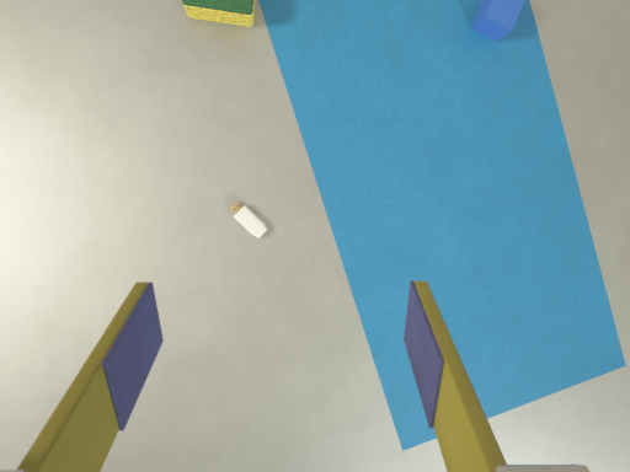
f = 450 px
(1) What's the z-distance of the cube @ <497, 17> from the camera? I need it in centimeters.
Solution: 38.8
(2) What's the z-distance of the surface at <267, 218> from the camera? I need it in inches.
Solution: 15.9
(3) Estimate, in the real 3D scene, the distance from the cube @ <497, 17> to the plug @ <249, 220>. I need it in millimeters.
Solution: 275
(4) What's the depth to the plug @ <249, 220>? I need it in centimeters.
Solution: 39.5
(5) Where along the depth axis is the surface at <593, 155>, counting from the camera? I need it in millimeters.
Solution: 435
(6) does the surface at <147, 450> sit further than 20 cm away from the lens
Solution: yep
